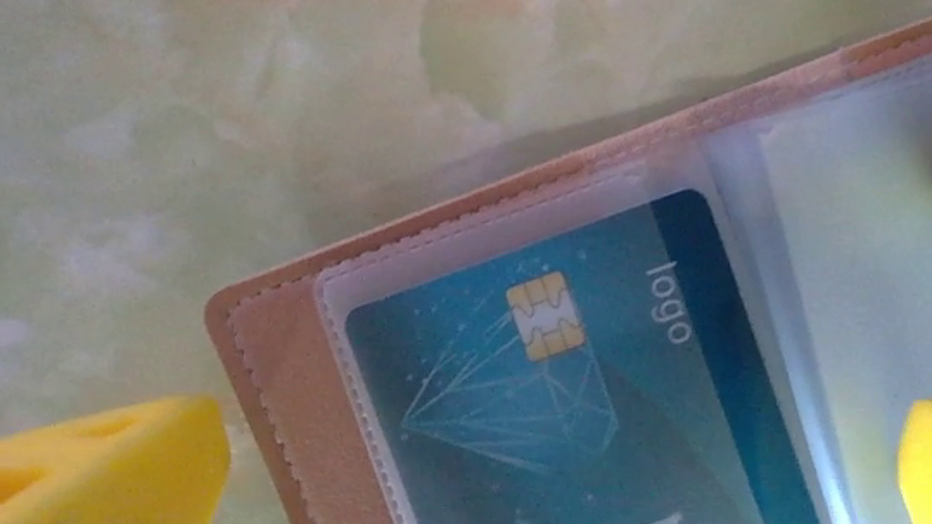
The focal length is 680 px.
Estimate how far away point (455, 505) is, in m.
0.102
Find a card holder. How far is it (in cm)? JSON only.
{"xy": [279, 325], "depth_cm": 10.4}
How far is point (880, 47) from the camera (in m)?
0.107
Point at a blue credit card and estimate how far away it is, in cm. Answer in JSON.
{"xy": [574, 402], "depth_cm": 10.1}
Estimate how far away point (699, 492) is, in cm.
10.1
